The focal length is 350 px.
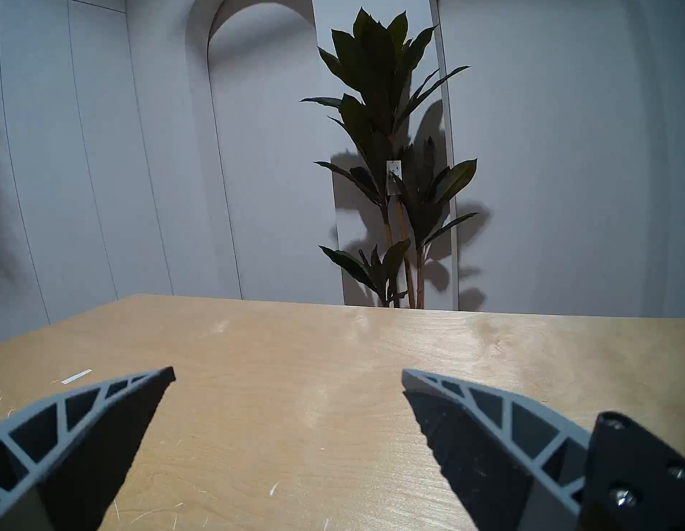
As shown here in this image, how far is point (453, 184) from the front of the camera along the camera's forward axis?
1.35 m

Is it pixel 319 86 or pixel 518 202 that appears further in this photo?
pixel 319 86

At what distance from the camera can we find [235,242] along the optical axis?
2.14m

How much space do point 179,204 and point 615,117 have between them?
217.9cm

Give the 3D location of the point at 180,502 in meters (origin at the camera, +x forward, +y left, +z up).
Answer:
(0.225, 0.116, -0.176)

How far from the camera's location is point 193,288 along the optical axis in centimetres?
214.2

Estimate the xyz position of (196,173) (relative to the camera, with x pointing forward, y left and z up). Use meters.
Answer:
(1.915, 0.824, 0.536)

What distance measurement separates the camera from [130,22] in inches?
70.68

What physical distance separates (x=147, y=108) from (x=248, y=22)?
774 millimetres

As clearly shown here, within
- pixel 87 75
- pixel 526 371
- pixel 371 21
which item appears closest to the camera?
pixel 526 371

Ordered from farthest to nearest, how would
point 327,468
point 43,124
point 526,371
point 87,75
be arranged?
point 87,75, point 43,124, point 526,371, point 327,468

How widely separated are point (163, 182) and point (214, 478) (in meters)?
2.12

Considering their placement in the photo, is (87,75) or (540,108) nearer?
(540,108)

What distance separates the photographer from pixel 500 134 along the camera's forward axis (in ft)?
4.83

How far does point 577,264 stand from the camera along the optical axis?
1459 millimetres

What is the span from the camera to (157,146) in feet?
6.38

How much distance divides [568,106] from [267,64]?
56.47 inches

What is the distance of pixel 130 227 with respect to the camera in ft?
6.21

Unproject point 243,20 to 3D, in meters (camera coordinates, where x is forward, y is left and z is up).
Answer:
(1.780, 0.517, 1.358)

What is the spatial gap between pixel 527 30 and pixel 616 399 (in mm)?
1565

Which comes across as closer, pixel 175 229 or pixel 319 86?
pixel 319 86

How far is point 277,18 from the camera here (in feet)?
5.61

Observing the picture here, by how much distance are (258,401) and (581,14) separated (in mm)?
1776
